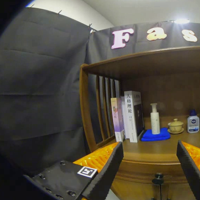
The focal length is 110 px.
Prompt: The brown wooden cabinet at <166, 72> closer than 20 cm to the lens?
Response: No

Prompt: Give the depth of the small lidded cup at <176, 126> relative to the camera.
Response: 43.1 cm

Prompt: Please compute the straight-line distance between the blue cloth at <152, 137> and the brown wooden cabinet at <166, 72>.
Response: 38.7 cm

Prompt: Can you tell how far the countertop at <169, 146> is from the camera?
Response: 34.4 cm

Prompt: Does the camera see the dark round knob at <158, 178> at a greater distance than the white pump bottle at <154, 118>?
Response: No

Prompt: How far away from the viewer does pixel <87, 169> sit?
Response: 7.9 cm

